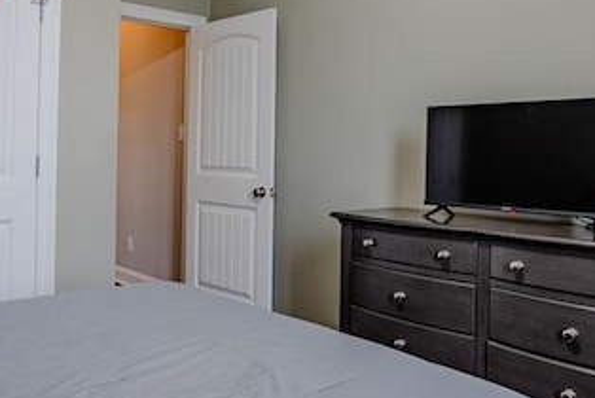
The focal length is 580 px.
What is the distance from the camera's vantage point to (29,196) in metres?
2.71

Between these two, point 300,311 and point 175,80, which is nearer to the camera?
point 300,311

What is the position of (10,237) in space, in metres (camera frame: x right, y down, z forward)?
(-1.38, 0.19, 2.66)

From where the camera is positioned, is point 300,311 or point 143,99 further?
point 143,99

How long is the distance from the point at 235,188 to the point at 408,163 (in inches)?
45.9

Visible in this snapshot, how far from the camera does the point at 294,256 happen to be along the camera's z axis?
3.74 m

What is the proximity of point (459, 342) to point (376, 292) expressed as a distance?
0.40 m

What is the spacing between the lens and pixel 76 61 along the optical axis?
282cm

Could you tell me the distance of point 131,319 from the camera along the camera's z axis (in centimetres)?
153

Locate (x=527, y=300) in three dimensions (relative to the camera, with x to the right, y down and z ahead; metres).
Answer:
(0.76, 0.33, 2.10)

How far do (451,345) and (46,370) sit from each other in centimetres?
159

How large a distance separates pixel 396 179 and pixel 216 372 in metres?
2.12

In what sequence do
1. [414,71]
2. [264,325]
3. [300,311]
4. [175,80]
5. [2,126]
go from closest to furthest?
[264,325] → [2,126] → [414,71] → [300,311] → [175,80]

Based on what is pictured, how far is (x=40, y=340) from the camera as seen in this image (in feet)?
4.38

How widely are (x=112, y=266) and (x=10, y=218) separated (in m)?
0.61

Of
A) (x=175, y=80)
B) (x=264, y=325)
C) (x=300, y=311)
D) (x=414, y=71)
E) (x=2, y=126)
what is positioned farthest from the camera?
(x=175, y=80)

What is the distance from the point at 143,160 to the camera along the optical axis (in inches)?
196

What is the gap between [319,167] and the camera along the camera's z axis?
3.55 metres

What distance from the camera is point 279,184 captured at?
12.5ft

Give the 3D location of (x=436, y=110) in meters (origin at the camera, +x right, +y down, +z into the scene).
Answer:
(0.61, -0.40, 2.67)

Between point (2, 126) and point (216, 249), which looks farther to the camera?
point (216, 249)

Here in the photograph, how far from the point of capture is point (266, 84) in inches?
139

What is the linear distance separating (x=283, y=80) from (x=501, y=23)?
1440 mm
